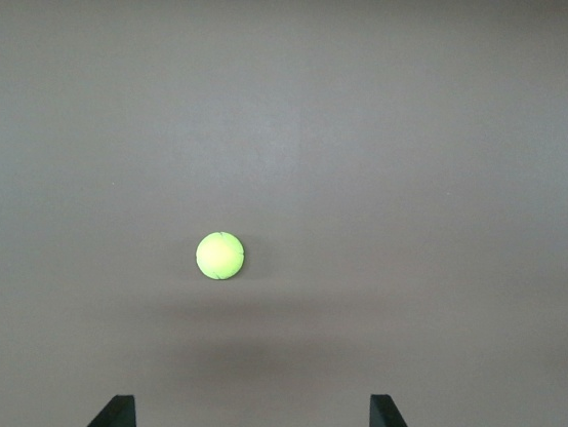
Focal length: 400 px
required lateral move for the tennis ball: Left.
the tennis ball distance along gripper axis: 38.0 cm.
